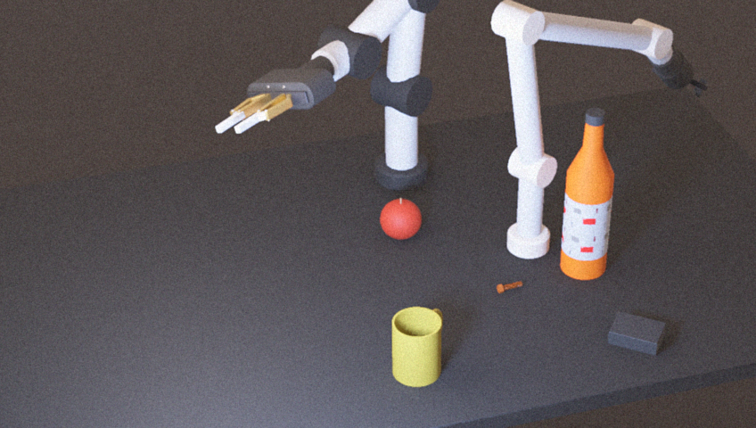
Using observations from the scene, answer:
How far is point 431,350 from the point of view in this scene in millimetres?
2128

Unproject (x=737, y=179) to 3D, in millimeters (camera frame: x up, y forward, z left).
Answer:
(64, 2623, -666)

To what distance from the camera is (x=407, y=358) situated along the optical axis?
212.9 cm

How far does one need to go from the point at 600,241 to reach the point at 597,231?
0.023m

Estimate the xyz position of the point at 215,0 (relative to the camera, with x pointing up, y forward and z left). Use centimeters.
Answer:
(72.0, 478.0, 54.9)

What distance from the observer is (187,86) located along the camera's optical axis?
4.291 m

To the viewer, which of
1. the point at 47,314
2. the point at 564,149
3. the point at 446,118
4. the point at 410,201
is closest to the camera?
the point at 47,314

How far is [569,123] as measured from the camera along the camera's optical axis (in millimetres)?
2800

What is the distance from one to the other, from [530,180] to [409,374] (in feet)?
1.344

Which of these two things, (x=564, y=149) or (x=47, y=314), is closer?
(x=47, y=314)

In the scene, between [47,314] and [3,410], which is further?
[47,314]

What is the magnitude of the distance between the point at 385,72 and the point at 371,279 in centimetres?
38.9

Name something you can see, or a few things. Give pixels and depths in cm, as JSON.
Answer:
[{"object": "mug", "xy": [416, 346], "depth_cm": 211.3}]

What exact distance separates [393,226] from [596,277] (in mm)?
357

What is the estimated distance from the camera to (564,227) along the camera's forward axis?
2.351 metres

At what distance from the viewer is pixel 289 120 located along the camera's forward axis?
13.485ft

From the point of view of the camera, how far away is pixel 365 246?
8.082ft

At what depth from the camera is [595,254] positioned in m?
2.349
